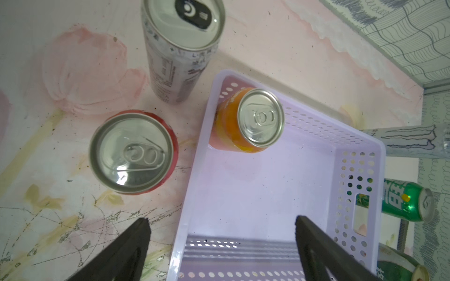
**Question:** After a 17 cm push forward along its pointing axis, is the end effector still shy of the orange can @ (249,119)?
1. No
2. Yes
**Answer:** 1. No

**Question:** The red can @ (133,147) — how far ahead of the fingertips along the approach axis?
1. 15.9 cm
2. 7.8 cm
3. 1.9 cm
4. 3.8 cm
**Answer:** 4. 3.8 cm

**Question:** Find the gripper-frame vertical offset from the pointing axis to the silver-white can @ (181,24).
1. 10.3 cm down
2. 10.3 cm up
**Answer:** 2. 10.3 cm up

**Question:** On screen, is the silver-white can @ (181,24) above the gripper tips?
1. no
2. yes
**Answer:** 2. yes

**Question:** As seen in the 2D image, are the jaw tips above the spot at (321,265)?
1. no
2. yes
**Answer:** 2. yes

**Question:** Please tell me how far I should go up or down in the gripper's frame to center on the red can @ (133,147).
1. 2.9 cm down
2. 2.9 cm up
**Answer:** 2. 2.9 cm up

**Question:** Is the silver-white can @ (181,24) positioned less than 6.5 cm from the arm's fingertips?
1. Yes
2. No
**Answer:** 2. No

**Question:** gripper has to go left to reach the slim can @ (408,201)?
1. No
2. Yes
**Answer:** 1. No

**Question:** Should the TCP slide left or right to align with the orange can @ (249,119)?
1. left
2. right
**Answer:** 2. right

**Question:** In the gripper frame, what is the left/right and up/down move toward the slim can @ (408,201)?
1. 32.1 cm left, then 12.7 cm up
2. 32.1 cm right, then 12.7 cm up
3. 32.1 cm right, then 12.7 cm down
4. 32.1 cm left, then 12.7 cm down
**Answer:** 3. 32.1 cm right, then 12.7 cm down

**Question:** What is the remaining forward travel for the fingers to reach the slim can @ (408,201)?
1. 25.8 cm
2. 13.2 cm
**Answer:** 2. 13.2 cm

